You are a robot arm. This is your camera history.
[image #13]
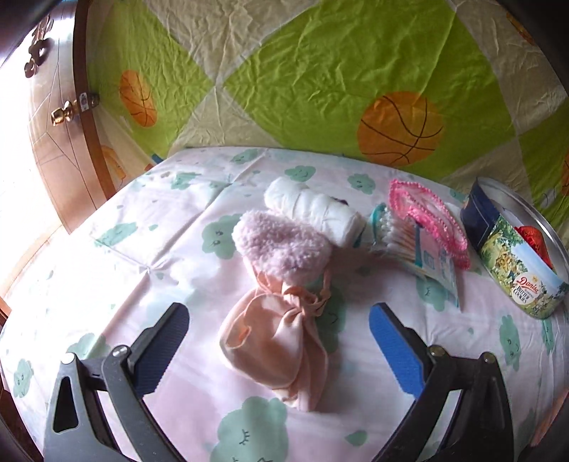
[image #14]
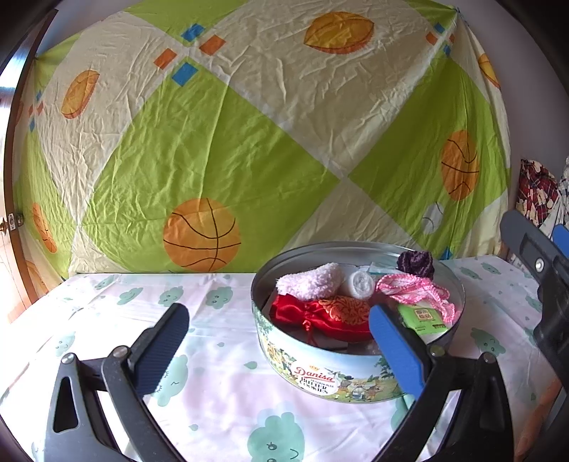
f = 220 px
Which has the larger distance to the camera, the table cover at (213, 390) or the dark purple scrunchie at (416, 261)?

dark purple scrunchie

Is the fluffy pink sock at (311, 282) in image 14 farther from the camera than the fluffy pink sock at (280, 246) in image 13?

Yes.

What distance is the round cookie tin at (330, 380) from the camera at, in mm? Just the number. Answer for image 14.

145

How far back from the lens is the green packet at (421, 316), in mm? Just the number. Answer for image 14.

198

